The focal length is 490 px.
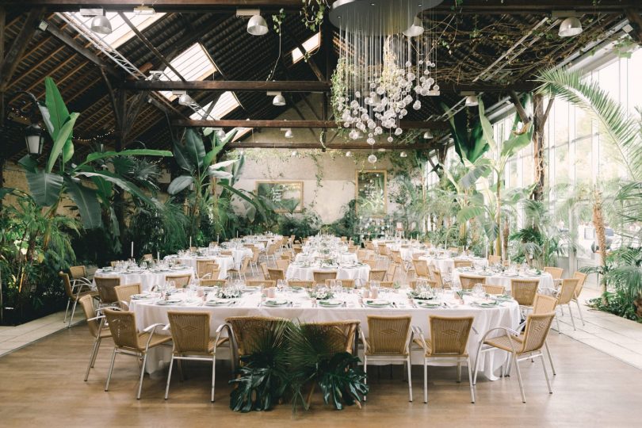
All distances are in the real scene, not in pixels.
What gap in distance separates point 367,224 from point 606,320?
44.5ft

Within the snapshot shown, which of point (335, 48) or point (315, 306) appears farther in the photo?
point (335, 48)

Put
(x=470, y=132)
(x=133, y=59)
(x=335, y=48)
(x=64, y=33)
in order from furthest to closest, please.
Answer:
(x=335, y=48)
(x=470, y=132)
(x=133, y=59)
(x=64, y=33)

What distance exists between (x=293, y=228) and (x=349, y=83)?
10.6 m

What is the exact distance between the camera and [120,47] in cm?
946

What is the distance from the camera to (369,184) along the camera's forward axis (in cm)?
2144

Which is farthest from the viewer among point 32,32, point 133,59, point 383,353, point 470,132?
point 470,132

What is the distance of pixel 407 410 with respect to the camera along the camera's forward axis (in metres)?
3.89

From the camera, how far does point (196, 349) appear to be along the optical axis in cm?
412

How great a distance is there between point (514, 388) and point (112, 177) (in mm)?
5539

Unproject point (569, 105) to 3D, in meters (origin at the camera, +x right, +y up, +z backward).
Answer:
(5.04, 2.21, -9.86)

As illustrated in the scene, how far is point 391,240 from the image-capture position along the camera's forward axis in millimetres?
15609

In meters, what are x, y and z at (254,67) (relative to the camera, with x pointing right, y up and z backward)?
(-2.04, 4.46, -14.83)

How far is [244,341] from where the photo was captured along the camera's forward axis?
4086mm

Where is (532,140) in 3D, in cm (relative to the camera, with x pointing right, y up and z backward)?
(439, 152, -1009)

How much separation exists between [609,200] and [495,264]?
6.68 ft

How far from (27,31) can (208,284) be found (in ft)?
13.6

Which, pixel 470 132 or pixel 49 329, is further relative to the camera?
pixel 470 132

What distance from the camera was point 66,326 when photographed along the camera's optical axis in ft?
21.7

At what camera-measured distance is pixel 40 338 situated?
5988 mm

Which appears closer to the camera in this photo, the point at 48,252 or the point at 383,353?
the point at 383,353

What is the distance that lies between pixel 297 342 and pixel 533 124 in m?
7.92

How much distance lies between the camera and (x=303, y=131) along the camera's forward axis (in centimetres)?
2139
